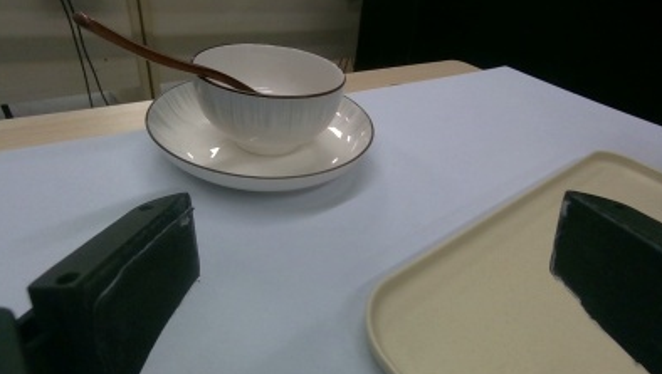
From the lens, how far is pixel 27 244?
20.6cm

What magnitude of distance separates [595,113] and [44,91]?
1.449 m

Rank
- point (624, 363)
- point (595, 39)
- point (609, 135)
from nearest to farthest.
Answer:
1. point (624, 363)
2. point (609, 135)
3. point (595, 39)

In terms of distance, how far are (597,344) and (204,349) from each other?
0.688ft

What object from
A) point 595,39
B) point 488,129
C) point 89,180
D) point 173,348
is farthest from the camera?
point 595,39

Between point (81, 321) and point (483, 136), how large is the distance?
41.4 centimetres

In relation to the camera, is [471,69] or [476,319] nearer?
[476,319]

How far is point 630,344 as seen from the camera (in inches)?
2.70

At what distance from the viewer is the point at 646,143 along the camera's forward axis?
0.458m

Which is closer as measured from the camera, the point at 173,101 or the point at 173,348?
the point at 173,348

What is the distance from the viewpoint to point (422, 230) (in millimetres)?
263

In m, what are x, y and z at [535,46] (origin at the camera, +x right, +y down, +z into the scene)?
(0.682, -0.472, 1.189)

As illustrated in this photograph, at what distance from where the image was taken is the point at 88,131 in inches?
13.48

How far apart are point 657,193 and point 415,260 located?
0.303 metres

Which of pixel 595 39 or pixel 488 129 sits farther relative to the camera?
pixel 595 39

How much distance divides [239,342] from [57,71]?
1335mm

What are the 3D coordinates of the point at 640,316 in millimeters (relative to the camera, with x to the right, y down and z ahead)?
(58, 24, 67)

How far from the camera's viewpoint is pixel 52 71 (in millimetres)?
1136

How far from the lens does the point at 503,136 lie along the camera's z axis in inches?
16.20

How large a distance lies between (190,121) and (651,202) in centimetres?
42.8

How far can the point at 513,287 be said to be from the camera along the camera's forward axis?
8.80 inches

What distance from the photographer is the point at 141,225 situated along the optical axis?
0.223ft

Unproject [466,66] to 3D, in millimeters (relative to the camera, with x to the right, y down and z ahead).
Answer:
(264, -236, 701)
